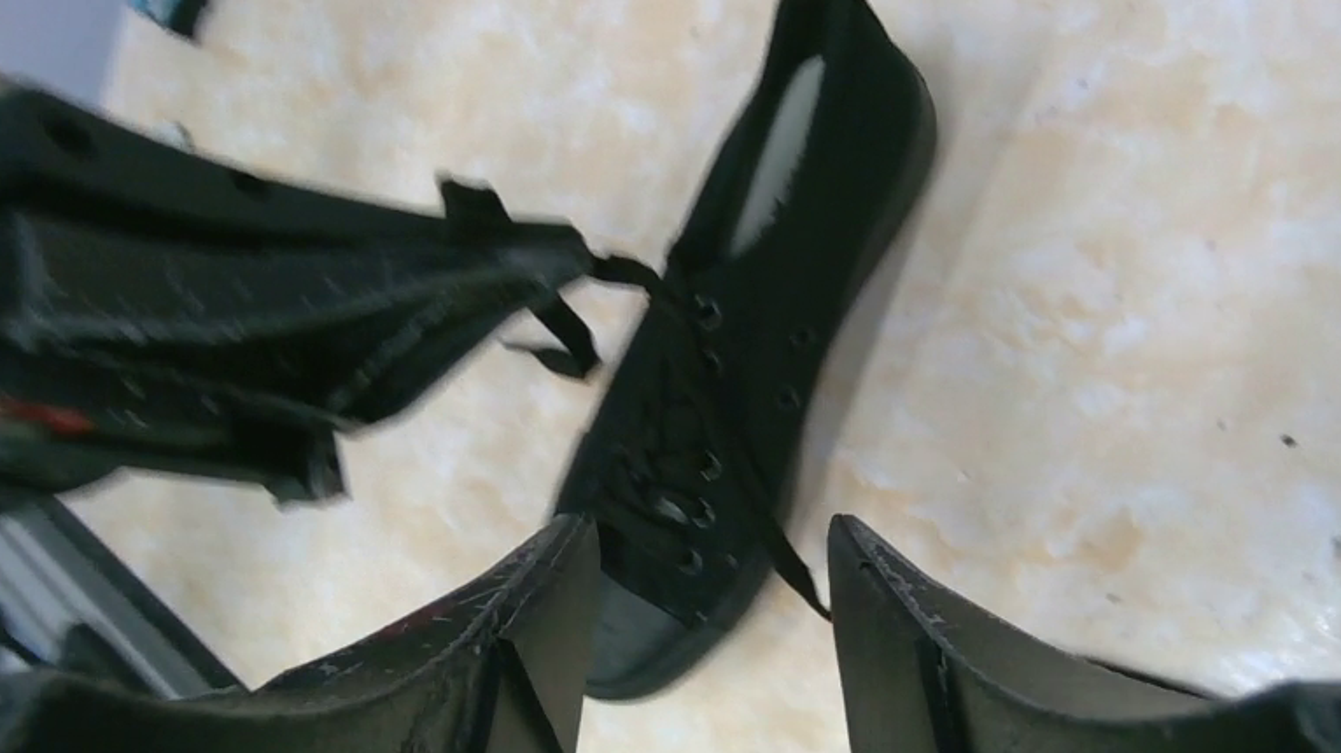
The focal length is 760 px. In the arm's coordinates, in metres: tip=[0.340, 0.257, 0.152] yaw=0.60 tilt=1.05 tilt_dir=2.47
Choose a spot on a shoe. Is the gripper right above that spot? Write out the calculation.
Shoe: at (681, 464)
Spot straight below the gripper: (883, 521)
Error right in the picture ≈ -0.054 m
Error up in the picture ≈ 0.019 m
Picture right, in the arm's axes = (cos(yaw), sin(yaw)) = (cos(0.60), sin(0.60)) = (0.825, 0.565)
Picture up, in the arm's axes = (-sin(yaw), cos(yaw)) = (-0.565, 0.825)
Move = error right × picture right + error up × picture up = -0.054 × (0.825, 0.565) + 0.019 × (-0.565, 0.825) = (-0.055, -0.015) m
New position = tip + move = (0.340, 0.257) + (-0.055, -0.015) = (0.285, 0.242) m
Distance to move = √((-0.055)² + (-0.015)²) = 0.057 m
Lined up (within 0.02 m)? 0.057 ≥ 0.02, so no
